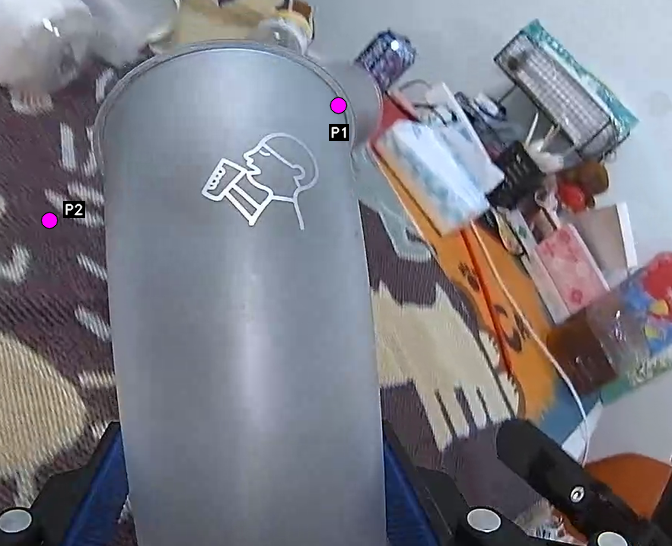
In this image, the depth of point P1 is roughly thirteen centimetres.
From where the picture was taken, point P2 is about nineteen centimetres away.
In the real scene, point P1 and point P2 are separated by fifteen centimetres, point to point.
